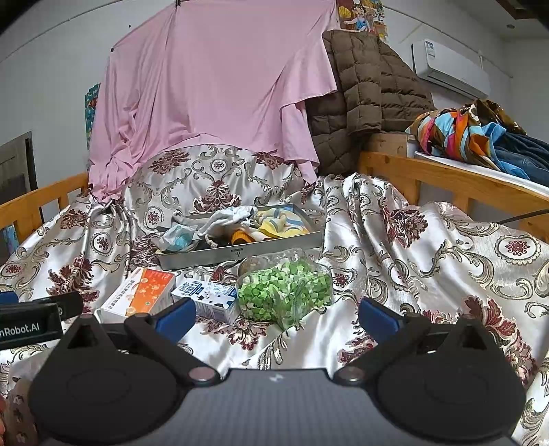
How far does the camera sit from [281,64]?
1072mm

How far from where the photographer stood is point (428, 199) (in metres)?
0.587

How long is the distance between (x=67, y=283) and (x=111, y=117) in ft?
3.564

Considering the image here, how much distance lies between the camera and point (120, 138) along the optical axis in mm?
1042

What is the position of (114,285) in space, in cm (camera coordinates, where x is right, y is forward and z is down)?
(-29.5, 38.7, 8.5)

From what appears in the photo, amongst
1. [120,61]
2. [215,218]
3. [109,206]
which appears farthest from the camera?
[120,61]

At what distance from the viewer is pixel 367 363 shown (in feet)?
0.199

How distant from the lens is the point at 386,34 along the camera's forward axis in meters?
1.134

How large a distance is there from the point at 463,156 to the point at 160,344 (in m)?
0.642

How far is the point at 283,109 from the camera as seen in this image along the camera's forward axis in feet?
2.984

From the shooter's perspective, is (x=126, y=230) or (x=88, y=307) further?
(x=126, y=230)

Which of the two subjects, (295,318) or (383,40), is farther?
(383,40)

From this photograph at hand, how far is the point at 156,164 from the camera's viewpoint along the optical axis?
2.745 ft

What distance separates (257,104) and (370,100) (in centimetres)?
60.8

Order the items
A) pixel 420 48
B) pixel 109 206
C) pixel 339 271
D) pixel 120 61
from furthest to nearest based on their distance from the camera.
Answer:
pixel 420 48 → pixel 120 61 → pixel 109 206 → pixel 339 271

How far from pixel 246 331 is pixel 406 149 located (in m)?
0.678

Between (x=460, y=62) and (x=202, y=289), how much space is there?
2.080 metres

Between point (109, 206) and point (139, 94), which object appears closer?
point (109, 206)

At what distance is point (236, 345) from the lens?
1.017ft

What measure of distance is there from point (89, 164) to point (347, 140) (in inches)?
52.46

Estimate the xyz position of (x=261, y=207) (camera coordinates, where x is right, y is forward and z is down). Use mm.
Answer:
(-47, 745, -90)

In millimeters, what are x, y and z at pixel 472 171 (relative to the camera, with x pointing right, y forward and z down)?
(422, 416, -145)

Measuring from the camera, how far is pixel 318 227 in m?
0.560
